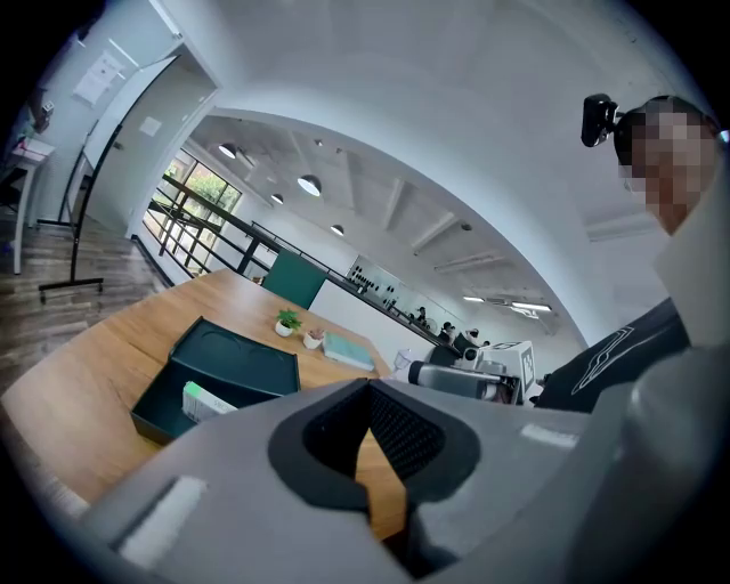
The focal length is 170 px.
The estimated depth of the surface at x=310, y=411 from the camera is 0.07m.
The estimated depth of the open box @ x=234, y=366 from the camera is 0.26m.
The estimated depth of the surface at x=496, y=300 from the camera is 4.66m.
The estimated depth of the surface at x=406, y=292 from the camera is 6.62m.
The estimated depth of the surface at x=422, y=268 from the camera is 6.21m.
